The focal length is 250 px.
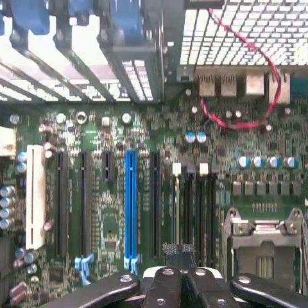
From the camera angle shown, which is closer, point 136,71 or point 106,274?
point 136,71

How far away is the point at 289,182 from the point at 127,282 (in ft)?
0.598

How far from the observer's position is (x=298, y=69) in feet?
0.621

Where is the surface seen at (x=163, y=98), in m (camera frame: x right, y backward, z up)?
(0.009, -0.214, 0.047)

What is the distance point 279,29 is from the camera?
0.442 ft

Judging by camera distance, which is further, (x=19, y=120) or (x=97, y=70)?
(x=19, y=120)

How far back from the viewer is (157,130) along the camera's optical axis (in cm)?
22.6

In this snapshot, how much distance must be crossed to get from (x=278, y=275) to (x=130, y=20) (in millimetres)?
227

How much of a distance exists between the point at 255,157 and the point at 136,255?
5.20 inches

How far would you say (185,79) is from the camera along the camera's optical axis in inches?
7.91

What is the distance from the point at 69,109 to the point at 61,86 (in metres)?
0.045

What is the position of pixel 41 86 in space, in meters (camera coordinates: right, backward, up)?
(-0.080, -0.184, 0.048)

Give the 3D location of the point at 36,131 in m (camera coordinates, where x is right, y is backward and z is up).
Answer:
(-0.105, -0.231, 0.020)

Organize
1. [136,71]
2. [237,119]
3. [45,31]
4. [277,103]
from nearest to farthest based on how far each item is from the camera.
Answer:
1. [45,31]
2. [136,71]
3. [277,103]
4. [237,119]

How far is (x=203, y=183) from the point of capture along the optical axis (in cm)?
21.8

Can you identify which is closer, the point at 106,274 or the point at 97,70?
the point at 97,70

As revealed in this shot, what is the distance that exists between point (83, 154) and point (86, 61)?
100 mm

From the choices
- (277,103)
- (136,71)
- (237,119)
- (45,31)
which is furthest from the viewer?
(237,119)

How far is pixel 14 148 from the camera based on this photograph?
22.8 centimetres

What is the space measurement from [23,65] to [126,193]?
0.121 meters

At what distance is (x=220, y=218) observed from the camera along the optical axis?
21.9 cm

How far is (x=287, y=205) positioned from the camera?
217 millimetres

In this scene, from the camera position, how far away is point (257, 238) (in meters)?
0.209
